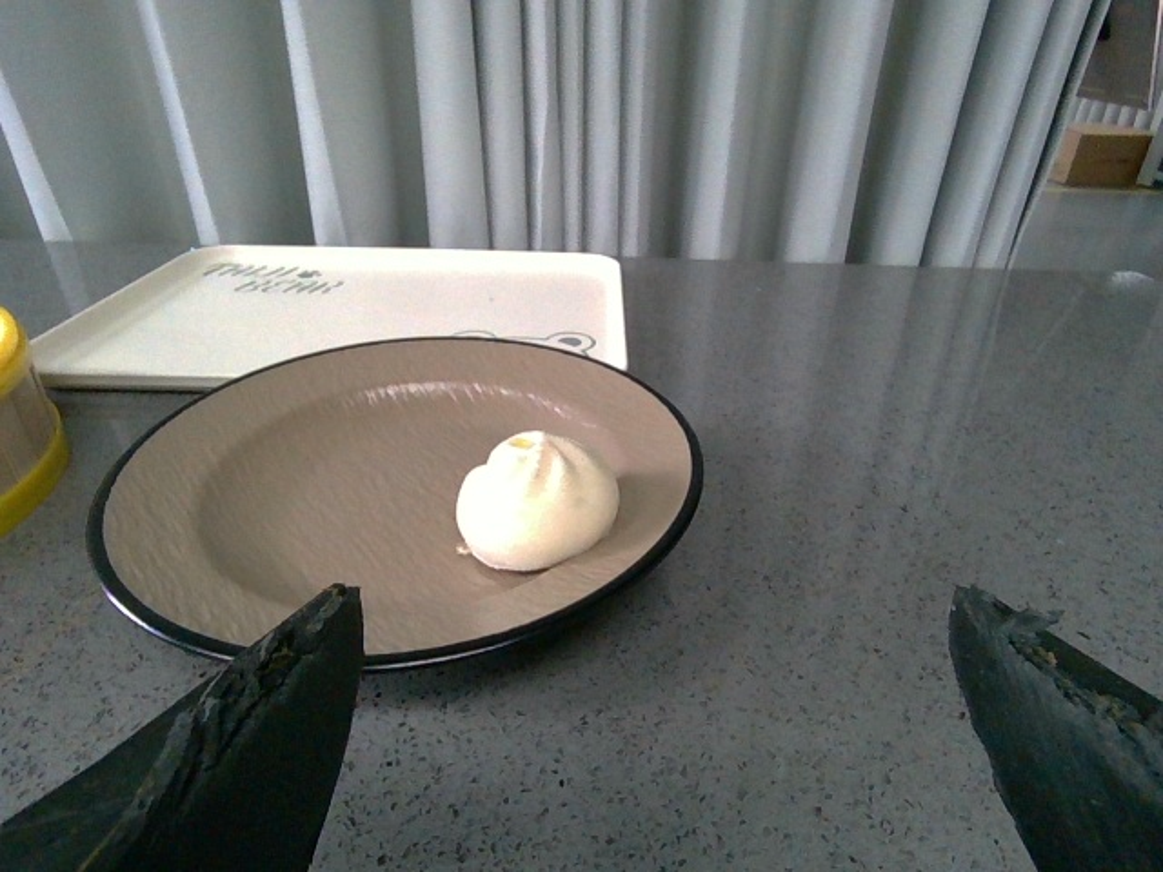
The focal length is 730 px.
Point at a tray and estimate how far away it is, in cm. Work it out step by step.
Pixel: (224, 313)
Edge pixels: (59, 325), (620, 297)
Size in pixels = √((620 − 59)² + (325 − 297)²) = 562 px
Actual size ≈ 39.3 cm
Depth = focal length × actual size ÷ size in pixels = 730 × 39.3 ÷ 562 = 51.0 cm
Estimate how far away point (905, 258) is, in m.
0.71
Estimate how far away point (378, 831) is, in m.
0.20
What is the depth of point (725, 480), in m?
0.36
